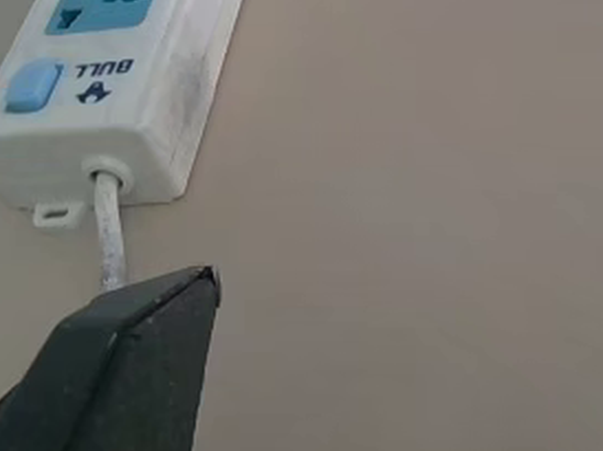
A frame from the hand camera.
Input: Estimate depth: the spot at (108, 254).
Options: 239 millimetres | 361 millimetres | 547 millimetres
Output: 239 millimetres
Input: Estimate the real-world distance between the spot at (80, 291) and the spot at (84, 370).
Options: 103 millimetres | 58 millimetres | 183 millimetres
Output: 183 millimetres
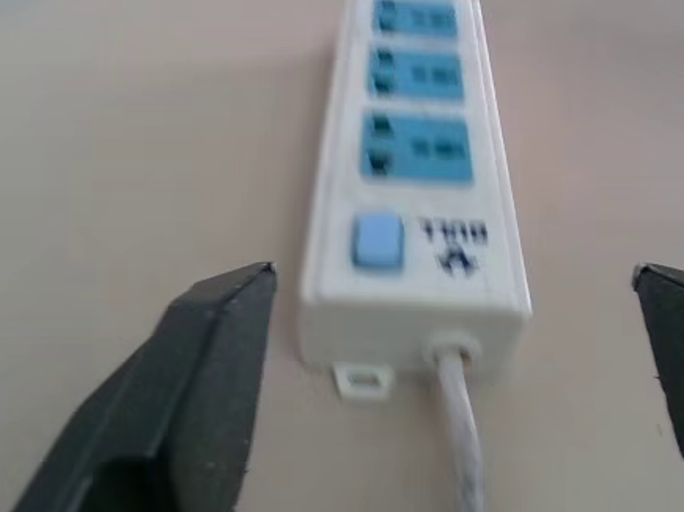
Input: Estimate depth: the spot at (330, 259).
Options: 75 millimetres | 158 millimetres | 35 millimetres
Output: 158 millimetres
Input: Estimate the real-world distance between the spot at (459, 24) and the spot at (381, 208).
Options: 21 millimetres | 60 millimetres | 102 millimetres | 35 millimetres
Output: 102 millimetres
